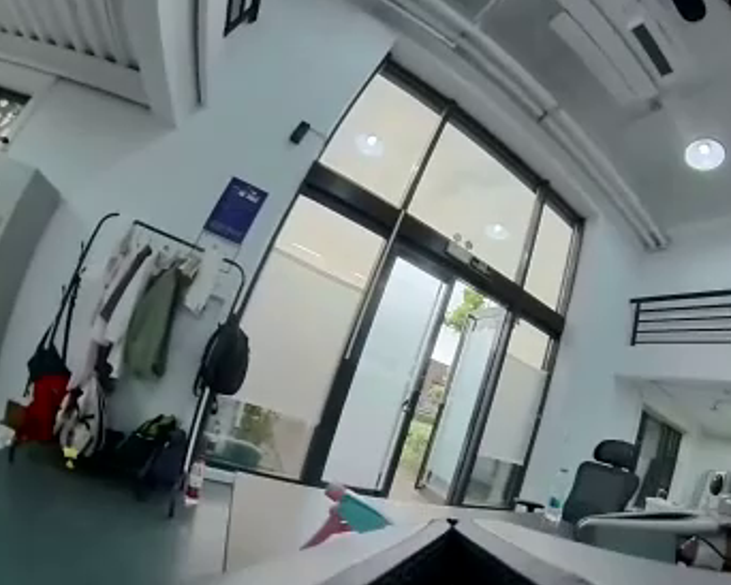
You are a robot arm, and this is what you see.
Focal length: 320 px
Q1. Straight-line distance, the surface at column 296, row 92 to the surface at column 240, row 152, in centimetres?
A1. I get 73.3 cm.

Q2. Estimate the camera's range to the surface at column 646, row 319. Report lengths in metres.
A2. It's 3.660 m away.

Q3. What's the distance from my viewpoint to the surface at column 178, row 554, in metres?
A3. Close to 1.159 m.

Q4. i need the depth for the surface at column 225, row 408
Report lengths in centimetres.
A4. I'd estimate 242.6 cm.

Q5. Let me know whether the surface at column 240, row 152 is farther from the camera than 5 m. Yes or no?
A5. No

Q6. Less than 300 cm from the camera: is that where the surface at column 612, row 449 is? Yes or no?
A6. Yes

